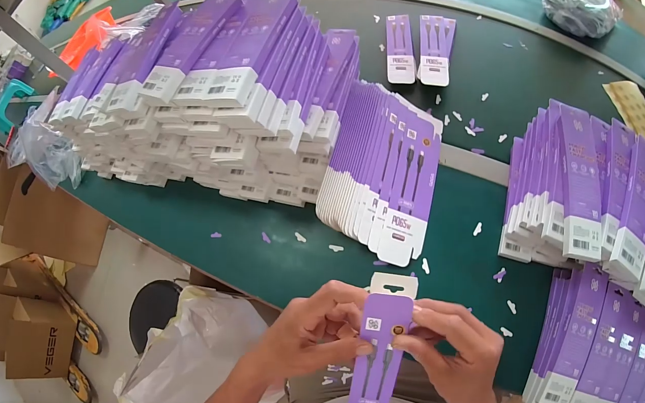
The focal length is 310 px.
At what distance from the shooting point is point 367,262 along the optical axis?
44.3 cm

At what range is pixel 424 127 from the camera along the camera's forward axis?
0.479 m

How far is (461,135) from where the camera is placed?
0.481m

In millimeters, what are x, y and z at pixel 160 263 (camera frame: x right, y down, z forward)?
(-832, 305, 1425)

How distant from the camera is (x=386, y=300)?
295 mm

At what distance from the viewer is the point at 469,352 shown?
0.246 meters

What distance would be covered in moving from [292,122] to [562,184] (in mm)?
341

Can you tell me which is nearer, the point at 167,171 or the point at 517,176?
the point at 517,176

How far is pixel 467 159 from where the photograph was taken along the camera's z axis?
462mm

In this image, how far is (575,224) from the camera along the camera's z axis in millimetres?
262

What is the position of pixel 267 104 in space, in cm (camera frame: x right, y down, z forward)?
(-6.1, -11.0, 33.7)

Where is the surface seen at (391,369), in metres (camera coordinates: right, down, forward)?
(0.078, 0.185, 0.303)

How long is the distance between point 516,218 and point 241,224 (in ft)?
1.408

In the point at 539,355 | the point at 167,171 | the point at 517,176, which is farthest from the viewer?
the point at 167,171

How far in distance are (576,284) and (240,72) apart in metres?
0.490

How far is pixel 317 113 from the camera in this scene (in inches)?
15.82

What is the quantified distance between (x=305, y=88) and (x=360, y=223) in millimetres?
194

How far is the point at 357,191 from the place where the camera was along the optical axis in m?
0.428

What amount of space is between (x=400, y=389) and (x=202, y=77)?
672 millimetres

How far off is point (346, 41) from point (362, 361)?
1.433 ft

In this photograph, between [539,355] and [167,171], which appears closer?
[539,355]

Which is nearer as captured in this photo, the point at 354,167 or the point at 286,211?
the point at 354,167

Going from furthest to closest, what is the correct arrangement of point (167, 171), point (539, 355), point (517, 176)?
point (167, 171), point (517, 176), point (539, 355)
